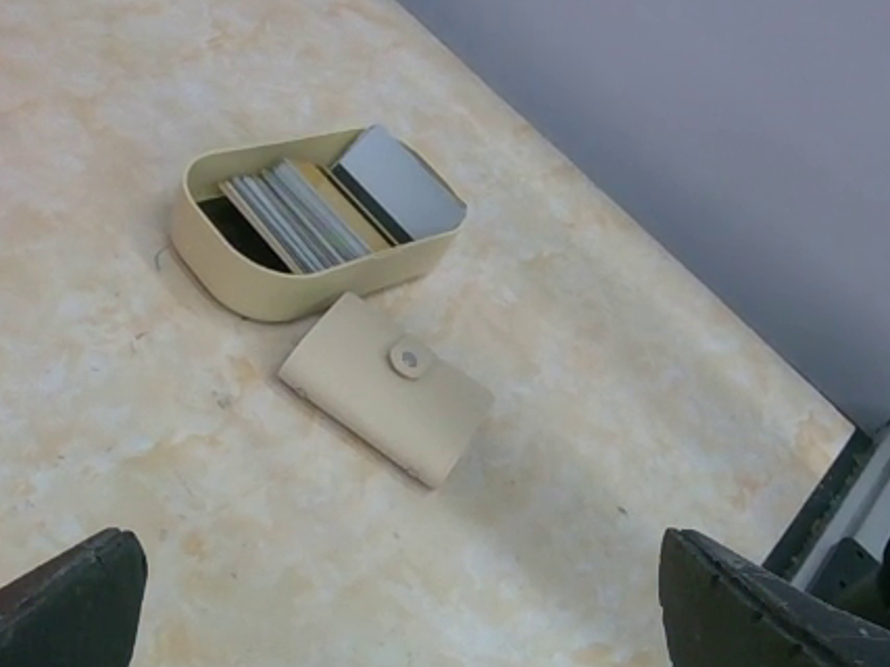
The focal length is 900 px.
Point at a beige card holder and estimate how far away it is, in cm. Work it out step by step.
Pixel: (361, 369)
Opposite edges: (311, 332), (465, 443)
Size in the image = √((465 − 311)² + (443 − 332)²) = 190 px
Real size ≈ 10.2 cm
Depth = focal length × real size ÷ size in the image = 900 × 10.2 ÷ 190 = 48.3 cm
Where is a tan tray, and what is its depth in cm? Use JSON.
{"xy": [269, 297], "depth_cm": 48.2}
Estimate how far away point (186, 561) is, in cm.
40.1
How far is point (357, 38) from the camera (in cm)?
75.1
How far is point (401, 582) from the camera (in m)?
0.445
